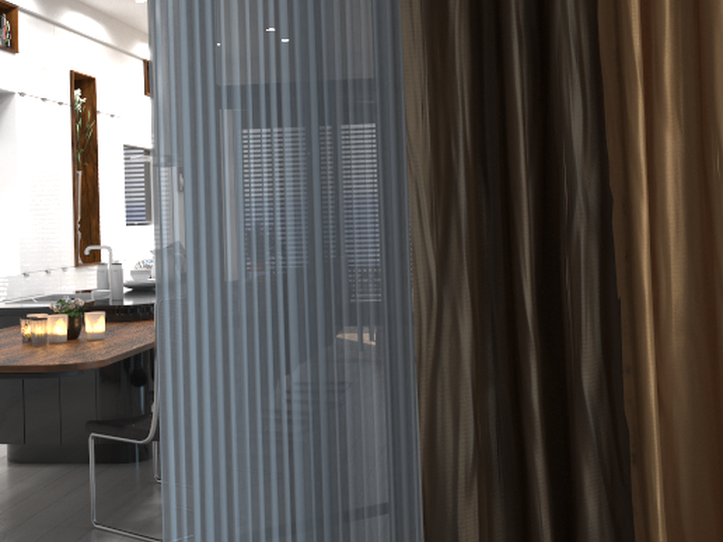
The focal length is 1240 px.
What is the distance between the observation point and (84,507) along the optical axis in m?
5.85

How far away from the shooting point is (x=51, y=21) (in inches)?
410

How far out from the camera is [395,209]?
2.45m

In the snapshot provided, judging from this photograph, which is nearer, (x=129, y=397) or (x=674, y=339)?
(x=674, y=339)

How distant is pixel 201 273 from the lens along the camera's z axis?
8.20 ft

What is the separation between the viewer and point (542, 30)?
2.36m

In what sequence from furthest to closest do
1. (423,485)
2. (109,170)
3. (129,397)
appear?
1. (109,170)
2. (129,397)
3. (423,485)

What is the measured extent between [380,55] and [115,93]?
10.1m

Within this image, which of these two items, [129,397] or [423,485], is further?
[129,397]

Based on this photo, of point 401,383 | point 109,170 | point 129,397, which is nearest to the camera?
point 401,383

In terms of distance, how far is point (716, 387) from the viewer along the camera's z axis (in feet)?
7.60

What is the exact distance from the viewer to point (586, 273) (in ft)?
7.69

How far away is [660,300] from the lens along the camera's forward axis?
7.71 feet

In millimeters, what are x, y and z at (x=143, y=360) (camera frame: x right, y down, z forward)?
(-1186, 486, 6754)

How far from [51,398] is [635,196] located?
5.04 m

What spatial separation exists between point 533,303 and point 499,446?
0.28 m

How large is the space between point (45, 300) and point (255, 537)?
5.46 meters

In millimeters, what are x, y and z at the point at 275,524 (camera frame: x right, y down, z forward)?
(-172, 501, 2502)

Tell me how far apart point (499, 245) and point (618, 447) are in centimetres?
43

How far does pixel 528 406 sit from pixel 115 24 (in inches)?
411

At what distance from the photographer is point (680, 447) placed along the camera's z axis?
2.36 metres

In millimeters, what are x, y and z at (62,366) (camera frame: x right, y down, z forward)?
(-1153, 367, 4771)

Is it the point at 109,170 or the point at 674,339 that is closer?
the point at 674,339
